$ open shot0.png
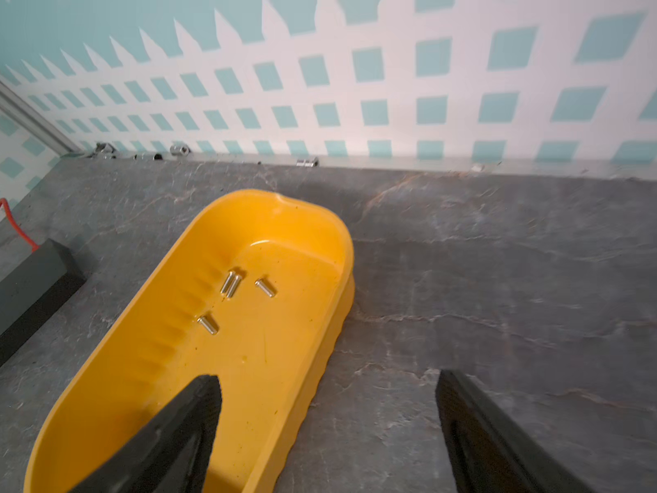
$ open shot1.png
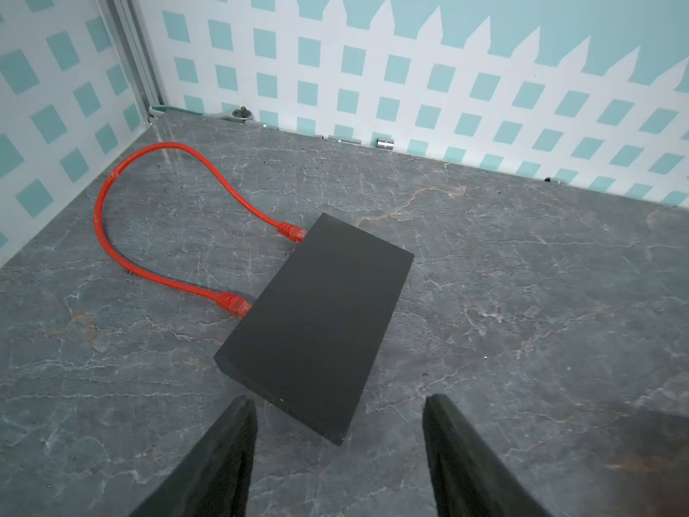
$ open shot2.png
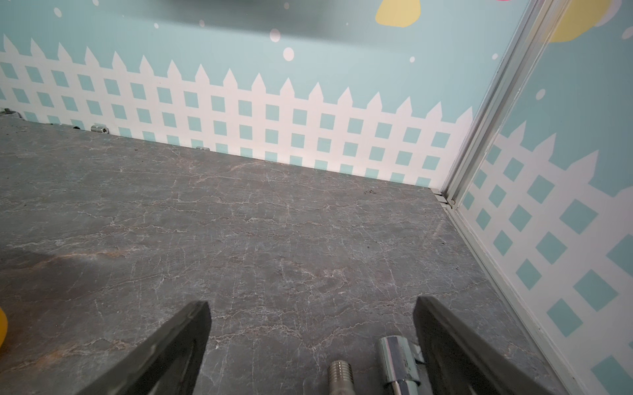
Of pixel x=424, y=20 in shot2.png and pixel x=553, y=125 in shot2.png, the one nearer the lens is pixel x=553, y=125 in shot2.png.
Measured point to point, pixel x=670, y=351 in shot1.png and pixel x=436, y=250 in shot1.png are 0.229 m apart.
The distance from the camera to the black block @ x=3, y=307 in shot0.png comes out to 0.345 m.
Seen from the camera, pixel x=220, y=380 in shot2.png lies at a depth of 0.175 m.
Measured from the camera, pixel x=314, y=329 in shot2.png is 0.215 m away.
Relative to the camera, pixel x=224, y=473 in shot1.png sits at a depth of 0.071 m.
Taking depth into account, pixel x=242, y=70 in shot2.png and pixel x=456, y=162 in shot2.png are 0.505 m apart.
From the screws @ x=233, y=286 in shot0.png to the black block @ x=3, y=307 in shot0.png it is 0.315 m.
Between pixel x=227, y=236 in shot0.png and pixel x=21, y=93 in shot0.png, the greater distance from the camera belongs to pixel x=21, y=93 in shot0.png.
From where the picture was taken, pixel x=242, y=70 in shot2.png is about 0.460 m away.
